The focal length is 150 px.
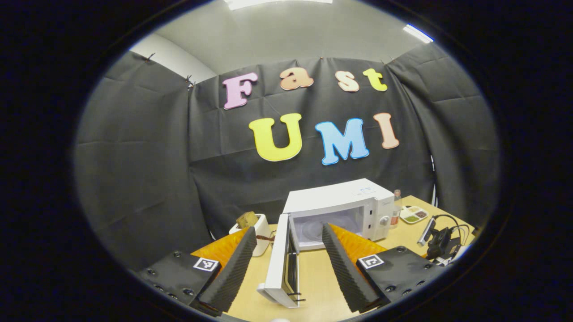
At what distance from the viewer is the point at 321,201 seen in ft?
1.75

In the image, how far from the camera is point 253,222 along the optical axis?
0.62m

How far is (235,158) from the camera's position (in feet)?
2.92

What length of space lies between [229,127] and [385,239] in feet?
3.93

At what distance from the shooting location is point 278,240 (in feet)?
1.10

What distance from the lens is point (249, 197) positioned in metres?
0.88

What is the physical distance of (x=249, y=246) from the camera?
0.11 metres

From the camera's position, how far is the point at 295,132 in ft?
3.04

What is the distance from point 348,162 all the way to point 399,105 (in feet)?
2.68

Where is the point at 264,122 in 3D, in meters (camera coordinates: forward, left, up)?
(0.923, 0.152, 0.310)

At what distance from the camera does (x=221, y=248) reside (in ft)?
0.29

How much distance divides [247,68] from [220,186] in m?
1.17

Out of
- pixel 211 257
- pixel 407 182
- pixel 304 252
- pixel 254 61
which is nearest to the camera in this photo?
pixel 211 257

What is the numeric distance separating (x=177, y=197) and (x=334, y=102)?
1.30 meters

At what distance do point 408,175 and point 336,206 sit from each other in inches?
35.20

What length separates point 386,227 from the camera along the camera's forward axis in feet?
1.43

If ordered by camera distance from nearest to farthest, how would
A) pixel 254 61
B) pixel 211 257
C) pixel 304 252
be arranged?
1. pixel 211 257
2. pixel 304 252
3. pixel 254 61

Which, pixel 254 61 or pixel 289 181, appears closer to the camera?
pixel 289 181

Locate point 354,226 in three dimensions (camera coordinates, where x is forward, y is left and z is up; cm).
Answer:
(54.5, -31.1, -33.4)

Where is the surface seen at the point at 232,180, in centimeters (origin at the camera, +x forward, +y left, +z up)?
(88.5, 35.9, -13.3)

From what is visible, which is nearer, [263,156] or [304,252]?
[304,252]

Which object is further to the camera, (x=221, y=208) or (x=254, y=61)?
(x=254, y=61)

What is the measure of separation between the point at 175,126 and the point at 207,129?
25.4cm
